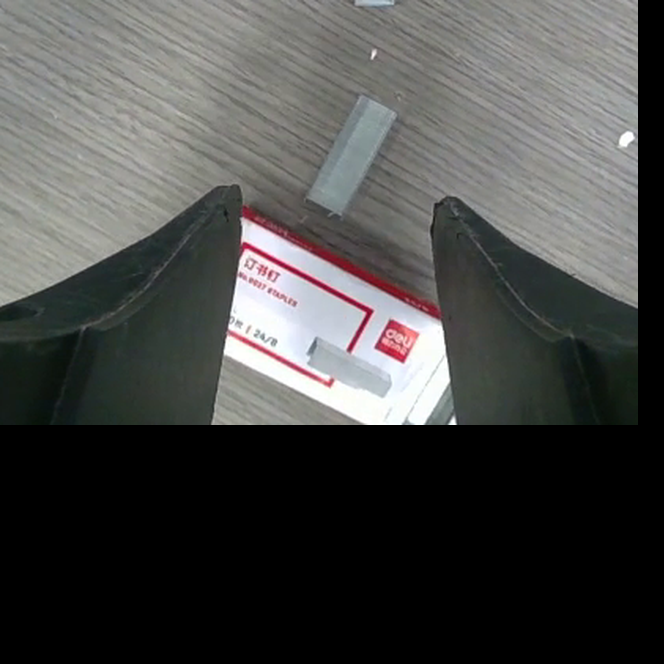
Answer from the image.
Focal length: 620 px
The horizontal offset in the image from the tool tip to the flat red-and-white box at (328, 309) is 0.2 cm left.
